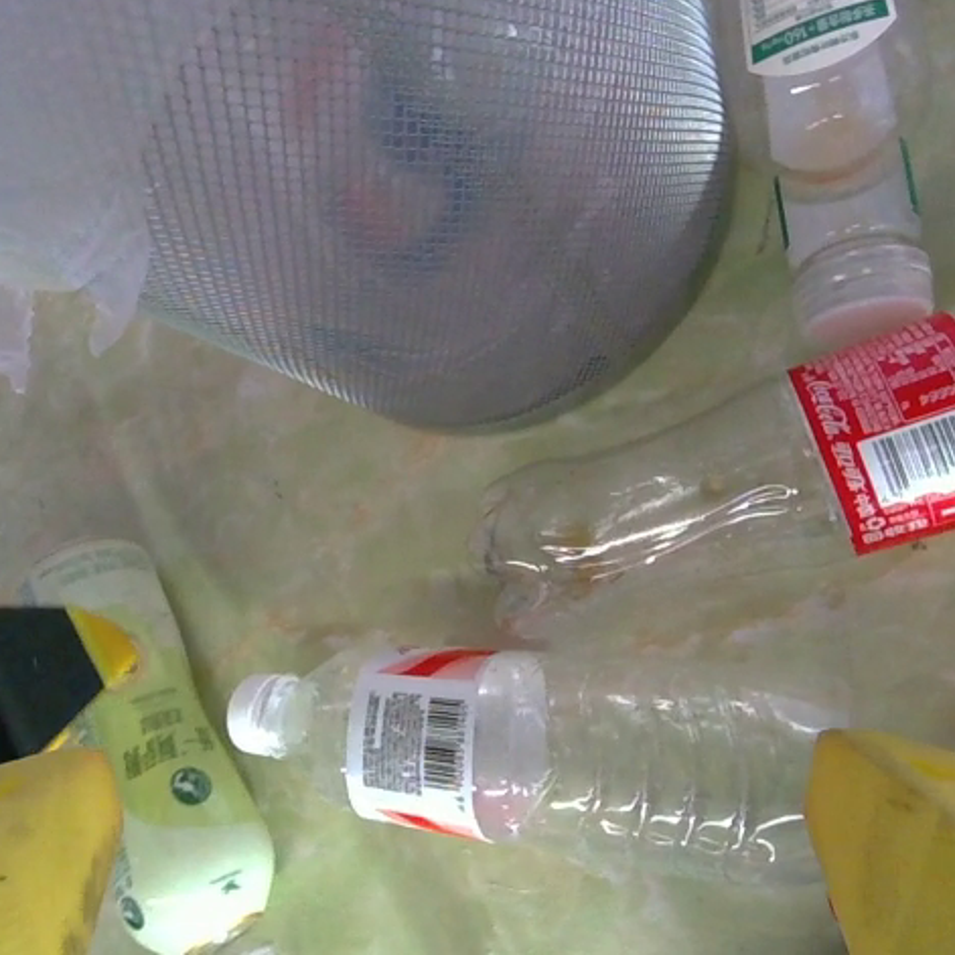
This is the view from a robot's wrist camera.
If we only count the gripper's forward direction, how far is the red-labelled bottle at (765,489) from the fingertips (centimetres)? Digits only.
=> 14.6
From the jaws, how far left or right is the white-capped bottle at (501,741) (centimetres)? Digits only. Positive means right.
=> +1.6
Measured only along the gripper's pointing direction, how far away from the fingertips is the white-capped bottle at (501,741) (centimetres)? Digits only.
=> 11.8
How far left or right of the fingertips is the red-labelled bottle at (765,489) (centimetres)? Digits only. Use signs: + is right.
=> +9.5
